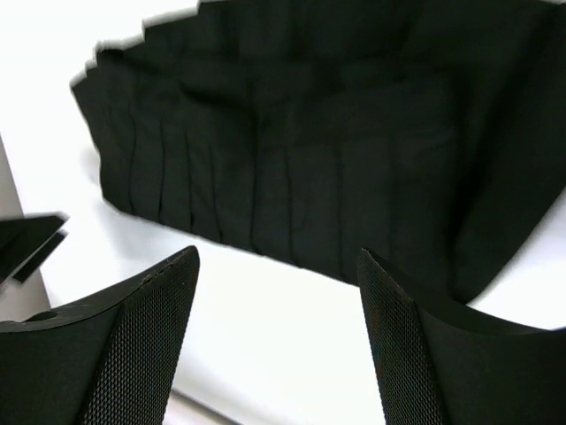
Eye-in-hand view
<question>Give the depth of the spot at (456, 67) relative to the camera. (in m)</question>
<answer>0.214 meters</answer>
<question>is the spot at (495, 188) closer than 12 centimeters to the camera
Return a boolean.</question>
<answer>false</answer>
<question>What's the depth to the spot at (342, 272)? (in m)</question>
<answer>0.278 meters</answer>
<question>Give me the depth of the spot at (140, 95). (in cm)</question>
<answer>35.2 centimeters</answer>
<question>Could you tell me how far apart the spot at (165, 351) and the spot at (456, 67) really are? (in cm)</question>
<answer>22.2 centimeters</answer>
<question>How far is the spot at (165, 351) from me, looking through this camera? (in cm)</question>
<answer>11.2 centimeters</answer>
